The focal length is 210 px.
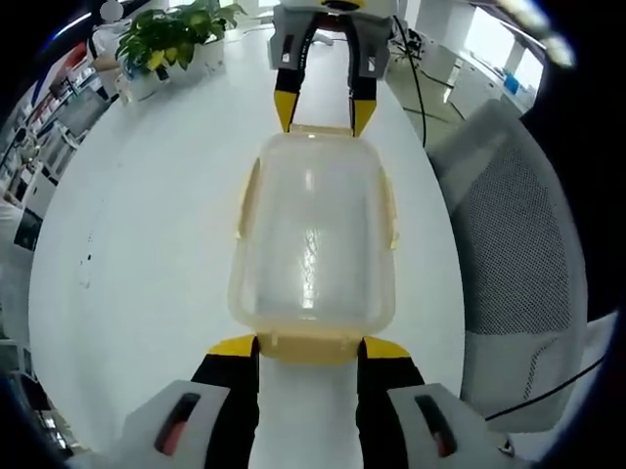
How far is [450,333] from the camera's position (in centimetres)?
19.0

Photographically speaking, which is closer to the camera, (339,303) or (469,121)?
(339,303)

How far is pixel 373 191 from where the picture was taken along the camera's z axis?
21.3 cm

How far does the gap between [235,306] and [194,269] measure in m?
0.068

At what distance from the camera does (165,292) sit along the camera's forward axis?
200 mm

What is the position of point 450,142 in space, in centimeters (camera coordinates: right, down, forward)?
(22.8, -16.2, 25.2)

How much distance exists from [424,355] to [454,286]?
0.305ft

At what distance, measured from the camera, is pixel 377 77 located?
5.07 inches

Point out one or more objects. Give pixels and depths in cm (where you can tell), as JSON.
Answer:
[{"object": "white round tabletop", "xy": [147, 215], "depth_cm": 23.8}, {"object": "pale yellow end latch", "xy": [309, 345], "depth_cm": 10.6}, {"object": "grey mesh chair", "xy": [509, 234]}, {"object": "clear plastic food container", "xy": [311, 239]}]

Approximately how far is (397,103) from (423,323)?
432mm

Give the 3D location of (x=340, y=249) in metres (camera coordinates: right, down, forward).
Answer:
(0.027, 0.008, 0.187)

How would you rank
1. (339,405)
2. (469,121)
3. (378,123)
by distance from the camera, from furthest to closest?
(378,123) > (469,121) > (339,405)

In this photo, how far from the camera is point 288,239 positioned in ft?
0.623

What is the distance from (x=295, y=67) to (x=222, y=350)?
0.203 metres

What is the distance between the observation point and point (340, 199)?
0.672 ft

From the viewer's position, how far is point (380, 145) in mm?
291

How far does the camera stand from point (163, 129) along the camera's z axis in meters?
0.314

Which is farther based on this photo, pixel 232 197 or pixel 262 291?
pixel 232 197
